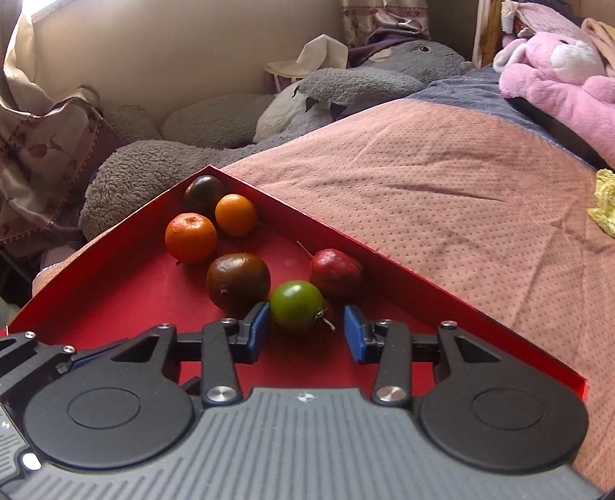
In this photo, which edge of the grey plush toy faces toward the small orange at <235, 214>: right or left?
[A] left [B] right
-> [A] left
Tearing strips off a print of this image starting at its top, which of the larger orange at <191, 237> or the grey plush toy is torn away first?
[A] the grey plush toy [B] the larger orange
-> [A] the grey plush toy
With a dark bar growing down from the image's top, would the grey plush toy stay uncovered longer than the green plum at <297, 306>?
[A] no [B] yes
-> [A] no
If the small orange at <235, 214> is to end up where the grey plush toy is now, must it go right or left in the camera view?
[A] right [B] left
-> [A] right
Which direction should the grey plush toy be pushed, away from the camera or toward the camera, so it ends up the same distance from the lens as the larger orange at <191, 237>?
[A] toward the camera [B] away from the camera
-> [A] toward the camera
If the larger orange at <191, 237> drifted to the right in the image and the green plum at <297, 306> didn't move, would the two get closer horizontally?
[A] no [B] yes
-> [B] yes
